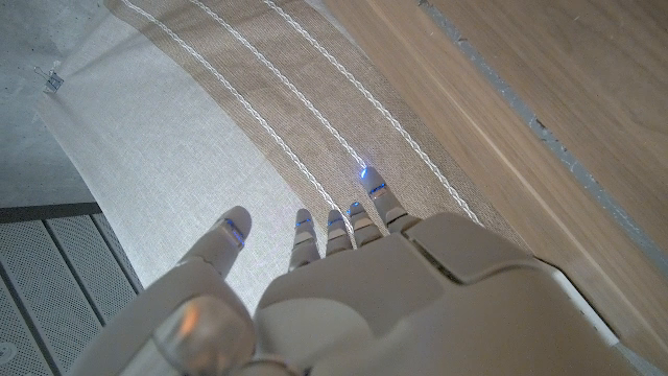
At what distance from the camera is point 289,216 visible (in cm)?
55.4

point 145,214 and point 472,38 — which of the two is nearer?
point 472,38

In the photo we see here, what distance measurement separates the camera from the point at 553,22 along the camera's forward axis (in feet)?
0.528

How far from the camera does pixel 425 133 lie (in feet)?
1.632

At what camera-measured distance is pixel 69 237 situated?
3.810 ft

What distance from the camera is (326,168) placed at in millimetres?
537

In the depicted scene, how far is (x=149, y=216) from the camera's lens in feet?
2.123

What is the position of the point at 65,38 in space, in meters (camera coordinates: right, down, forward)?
(-0.857, -0.464, 0.762)

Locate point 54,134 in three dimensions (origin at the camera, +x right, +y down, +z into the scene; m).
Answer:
(-0.855, -0.170, 0.730)

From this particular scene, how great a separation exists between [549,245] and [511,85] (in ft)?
0.985

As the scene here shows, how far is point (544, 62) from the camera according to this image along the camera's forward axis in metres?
0.185

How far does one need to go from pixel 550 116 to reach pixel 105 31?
3.585 feet

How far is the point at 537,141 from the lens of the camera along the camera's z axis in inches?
9.85

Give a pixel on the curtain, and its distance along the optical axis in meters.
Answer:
[209,136], 0.611 meters

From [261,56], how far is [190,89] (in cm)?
21.8

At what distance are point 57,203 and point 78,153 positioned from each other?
2.776 ft

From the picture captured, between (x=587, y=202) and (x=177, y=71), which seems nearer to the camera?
(x=587, y=202)

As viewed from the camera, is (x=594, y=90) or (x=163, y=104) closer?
(x=594, y=90)
